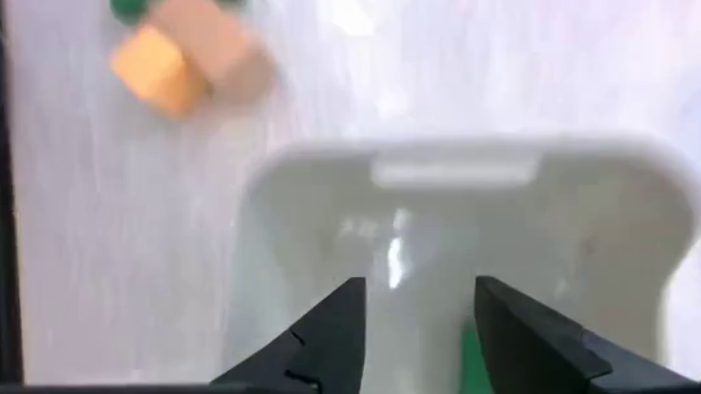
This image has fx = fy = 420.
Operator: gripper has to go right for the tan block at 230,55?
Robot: Nope.
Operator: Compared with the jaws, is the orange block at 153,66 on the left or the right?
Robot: Left.
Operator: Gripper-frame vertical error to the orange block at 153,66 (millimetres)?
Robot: 58 mm up.
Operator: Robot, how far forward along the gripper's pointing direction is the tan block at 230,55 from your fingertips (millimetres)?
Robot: Approximately 121 mm.
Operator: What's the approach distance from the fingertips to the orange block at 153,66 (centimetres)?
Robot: Approximately 12.4 cm.
